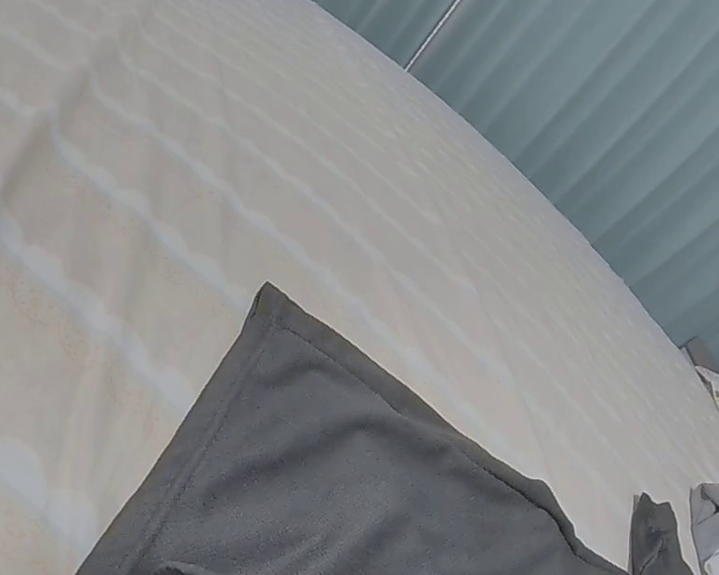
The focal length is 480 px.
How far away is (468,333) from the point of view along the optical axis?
16.37 inches

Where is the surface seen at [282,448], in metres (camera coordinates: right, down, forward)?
(-0.033, 0.072, 0.207)

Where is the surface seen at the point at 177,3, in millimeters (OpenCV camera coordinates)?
(-216, -388, 578)

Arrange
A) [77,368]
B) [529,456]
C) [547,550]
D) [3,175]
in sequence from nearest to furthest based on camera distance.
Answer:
[77,368] → [3,175] → [547,550] → [529,456]

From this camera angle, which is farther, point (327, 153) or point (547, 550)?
point (327, 153)

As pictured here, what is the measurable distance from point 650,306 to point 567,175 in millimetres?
539

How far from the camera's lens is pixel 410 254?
1.445 feet

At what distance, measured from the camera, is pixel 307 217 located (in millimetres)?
369

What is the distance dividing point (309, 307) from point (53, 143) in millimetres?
186

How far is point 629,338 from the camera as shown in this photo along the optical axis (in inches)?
34.80

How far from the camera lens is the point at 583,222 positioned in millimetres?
1541

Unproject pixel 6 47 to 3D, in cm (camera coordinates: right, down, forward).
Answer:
(-25.0, -19.8, 29.0)

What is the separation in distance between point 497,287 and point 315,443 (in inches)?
14.32

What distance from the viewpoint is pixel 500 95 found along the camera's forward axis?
143.0cm

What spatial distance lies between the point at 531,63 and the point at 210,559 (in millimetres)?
1532

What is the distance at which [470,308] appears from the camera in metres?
0.449

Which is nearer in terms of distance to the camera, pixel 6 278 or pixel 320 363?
pixel 6 278

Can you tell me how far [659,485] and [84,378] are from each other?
2.107ft

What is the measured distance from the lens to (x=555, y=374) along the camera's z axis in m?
0.498

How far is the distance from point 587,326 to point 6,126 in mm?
732

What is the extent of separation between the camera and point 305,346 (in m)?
0.260

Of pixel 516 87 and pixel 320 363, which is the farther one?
pixel 516 87

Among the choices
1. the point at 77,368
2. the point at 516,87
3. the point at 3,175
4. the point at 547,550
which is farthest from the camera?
the point at 516,87
